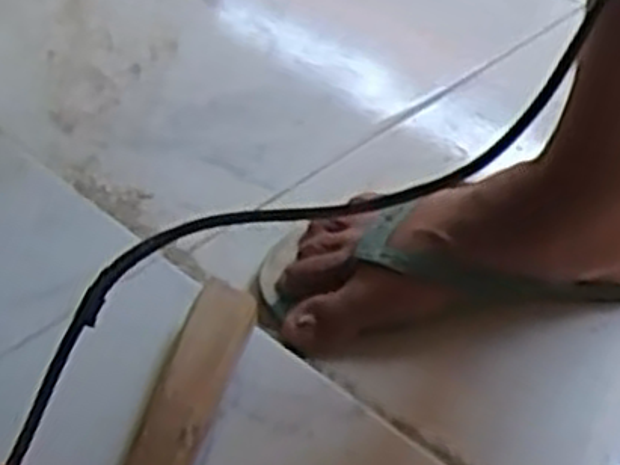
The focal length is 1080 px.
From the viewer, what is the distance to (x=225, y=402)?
0.607 metres

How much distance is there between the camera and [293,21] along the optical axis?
0.934 meters

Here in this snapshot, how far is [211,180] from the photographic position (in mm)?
768

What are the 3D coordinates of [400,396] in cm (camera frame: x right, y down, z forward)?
(5.4, 9.8, 64.9)

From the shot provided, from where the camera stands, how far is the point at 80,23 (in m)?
0.915

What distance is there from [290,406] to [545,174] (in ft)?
0.641

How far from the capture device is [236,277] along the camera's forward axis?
697 mm

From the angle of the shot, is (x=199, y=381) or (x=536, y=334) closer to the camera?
(x=199, y=381)

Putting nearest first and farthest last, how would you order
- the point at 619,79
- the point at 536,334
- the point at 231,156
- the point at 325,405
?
the point at 619,79, the point at 325,405, the point at 536,334, the point at 231,156

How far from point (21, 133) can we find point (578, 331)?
0.418 m

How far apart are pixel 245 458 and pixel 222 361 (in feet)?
0.182

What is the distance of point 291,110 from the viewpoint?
2.763 ft

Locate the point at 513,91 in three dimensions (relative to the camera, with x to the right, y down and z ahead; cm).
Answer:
(16.4, -11.4, 88.5)

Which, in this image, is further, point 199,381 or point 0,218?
point 0,218

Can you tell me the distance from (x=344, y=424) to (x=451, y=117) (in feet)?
1.082

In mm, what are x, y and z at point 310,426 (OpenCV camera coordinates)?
(0, 107, 598)

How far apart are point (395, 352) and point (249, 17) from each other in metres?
0.393

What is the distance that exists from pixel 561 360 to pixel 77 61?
452 millimetres

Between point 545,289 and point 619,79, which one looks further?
point 545,289

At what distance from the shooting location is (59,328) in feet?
2.135

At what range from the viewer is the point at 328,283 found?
65.9 cm

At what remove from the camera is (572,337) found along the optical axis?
2.219ft

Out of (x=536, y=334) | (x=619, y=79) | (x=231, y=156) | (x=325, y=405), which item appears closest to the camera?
(x=619, y=79)
